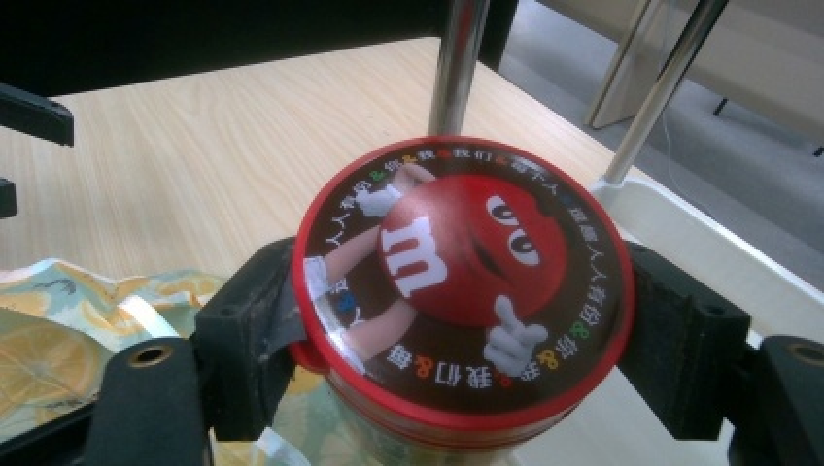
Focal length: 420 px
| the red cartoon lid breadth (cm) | 6 |
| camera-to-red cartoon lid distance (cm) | 8 |
